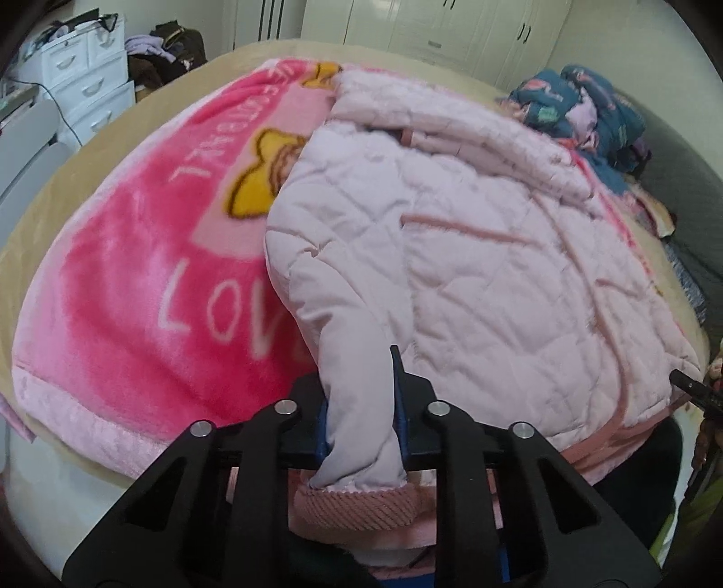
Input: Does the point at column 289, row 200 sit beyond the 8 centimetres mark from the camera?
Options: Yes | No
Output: Yes
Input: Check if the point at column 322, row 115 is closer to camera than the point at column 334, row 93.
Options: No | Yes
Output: Yes
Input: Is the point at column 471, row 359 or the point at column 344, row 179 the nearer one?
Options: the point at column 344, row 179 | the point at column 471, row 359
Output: the point at column 471, row 359
